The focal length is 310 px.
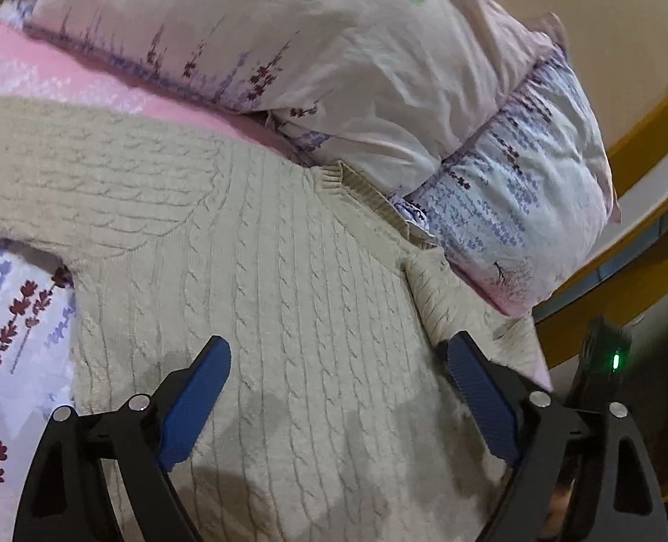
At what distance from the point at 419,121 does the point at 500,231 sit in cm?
20.3

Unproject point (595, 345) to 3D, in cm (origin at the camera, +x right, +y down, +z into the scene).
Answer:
(17.8, 5.4, 14.9)

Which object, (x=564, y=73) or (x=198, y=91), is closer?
(x=198, y=91)

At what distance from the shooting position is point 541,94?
0.974 feet

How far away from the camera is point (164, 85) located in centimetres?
20.6

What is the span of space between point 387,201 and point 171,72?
9.82 inches

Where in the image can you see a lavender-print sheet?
[2,329]

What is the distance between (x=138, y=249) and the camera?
0.131 m

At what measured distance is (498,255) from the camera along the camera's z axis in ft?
1.298

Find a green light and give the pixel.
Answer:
(615, 360)

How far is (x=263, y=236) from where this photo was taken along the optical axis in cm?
19.7

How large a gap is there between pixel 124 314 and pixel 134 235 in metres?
0.045

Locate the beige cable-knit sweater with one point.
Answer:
[261,309]

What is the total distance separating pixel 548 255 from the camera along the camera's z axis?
1.328 feet

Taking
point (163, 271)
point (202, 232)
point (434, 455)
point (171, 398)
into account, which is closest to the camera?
point (171, 398)

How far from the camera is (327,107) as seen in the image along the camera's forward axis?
0.232m

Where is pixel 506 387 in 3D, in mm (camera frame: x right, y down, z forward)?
(51, 35, 76)

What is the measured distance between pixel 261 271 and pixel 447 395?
194 mm

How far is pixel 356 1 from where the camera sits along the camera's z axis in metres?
0.163

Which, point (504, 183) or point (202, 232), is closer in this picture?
point (202, 232)
